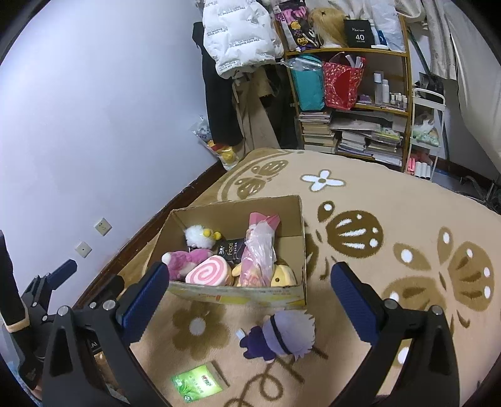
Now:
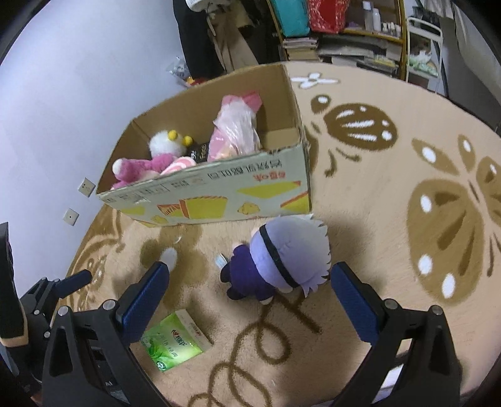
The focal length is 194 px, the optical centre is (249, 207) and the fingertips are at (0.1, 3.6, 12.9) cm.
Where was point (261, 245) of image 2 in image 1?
[270, 329]
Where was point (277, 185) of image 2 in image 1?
[285, 297]
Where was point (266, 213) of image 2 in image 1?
[275, 305]
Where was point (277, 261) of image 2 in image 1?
[279, 340]
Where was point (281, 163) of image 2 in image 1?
[289, 291]
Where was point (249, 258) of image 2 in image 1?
[262, 335]
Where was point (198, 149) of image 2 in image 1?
[226, 245]
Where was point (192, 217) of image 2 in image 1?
[221, 301]
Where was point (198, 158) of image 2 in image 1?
[226, 254]
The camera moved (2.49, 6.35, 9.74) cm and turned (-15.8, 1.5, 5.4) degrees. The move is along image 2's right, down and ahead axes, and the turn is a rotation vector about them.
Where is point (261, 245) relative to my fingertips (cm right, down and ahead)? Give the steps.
In image 1: (270, 329)
Lens distortion: too large to triangulate
Depth by eye ≈ 16.1 cm
Right of the camera = (x - centre x) * depth / focal length = (261 - 249) * 16.1 / 194 = 1.0 cm
Down from the camera = (y - centre y) * depth / focal length = (245 - 207) * 16.1 / 194 = 3.2 cm
Offset = (right, down, depth) - fingertips = (1.0, 3.2, 16.1) - (0.1, 3.6, 12.9) = (0.9, -0.4, 3.2) cm
Would the fingertips close on that exact spot? no
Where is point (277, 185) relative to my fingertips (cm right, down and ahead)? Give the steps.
In image 1: (285, 297)
Lens distortion: too large to triangulate
Depth by eye ≈ 15.8 cm
Right of the camera = (x - centre x) * depth / focal length = (277 - 249) * 15.8 / 194 = 2.3 cm
Down from the camera = (y - centre y) * depth / focal length = (185 - 207) * 15.8 / 194 = -1.8 cm
Offset = (right, down, depth) - fingertips = (2.3, -1.8, 15.8) - (0.1, 3.6, 12.9) = (2.2, -5.4, 2.9) cm
Would the fingertips close on that exact spot? no
